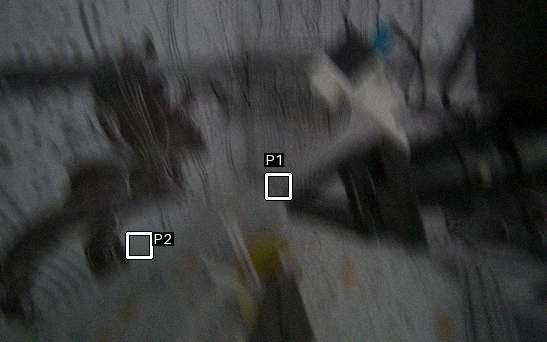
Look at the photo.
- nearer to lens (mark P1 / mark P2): mark P2
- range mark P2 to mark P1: 49.3 centimetres
